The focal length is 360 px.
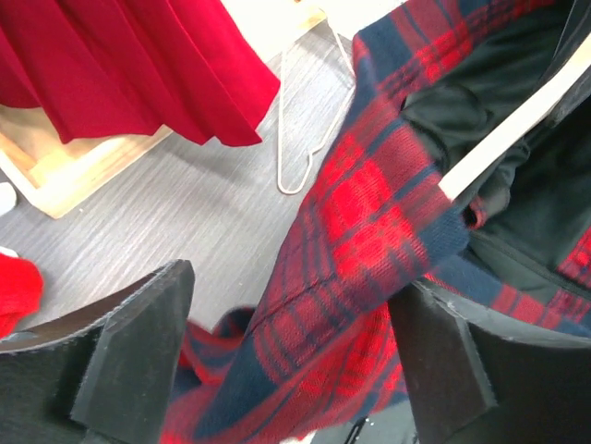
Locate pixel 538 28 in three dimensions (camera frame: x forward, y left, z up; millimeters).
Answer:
(213, -144, 116)

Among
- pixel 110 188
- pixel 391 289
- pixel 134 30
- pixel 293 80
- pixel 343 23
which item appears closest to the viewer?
pixel 391 289

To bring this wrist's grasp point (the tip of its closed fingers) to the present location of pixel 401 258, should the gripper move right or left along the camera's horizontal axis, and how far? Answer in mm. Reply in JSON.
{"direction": "right", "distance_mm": 30}

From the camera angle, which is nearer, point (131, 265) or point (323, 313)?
point (323, 313)

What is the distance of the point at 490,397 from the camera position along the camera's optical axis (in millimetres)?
71

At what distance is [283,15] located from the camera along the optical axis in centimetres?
65.1

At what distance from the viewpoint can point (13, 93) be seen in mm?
444

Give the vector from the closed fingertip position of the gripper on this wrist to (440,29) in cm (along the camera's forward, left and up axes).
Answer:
(6.1, -8.7, 13.2)

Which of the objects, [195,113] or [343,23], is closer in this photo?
[195,113]

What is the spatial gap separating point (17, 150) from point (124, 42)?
0.899ft

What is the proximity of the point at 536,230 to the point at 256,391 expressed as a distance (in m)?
0.256

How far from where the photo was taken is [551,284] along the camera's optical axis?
0.850 feet

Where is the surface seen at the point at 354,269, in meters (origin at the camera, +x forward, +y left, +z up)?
(0.099, -0.016, -0.012)

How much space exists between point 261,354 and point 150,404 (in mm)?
35

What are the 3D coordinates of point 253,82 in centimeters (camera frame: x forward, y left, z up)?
(37.9, 4.5, 14.8)

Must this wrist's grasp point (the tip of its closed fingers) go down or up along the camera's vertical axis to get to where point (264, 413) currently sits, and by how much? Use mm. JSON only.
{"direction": "down", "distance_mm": 49}

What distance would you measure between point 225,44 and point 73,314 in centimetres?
31.4

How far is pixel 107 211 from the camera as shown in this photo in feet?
1.668

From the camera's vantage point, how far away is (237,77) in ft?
1.185

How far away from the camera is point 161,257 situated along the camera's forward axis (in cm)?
48.7

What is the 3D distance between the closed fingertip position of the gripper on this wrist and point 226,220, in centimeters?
37.3

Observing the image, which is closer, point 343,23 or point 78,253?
point 78,253

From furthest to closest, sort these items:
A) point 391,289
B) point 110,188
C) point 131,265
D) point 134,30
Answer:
point 110,188 → point 131,265 → point 134,30 → point 391,289

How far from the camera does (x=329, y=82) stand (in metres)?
0.606

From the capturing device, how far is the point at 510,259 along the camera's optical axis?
272 mm

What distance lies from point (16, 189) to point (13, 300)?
0.205m

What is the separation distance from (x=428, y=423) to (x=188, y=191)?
474 millimetres
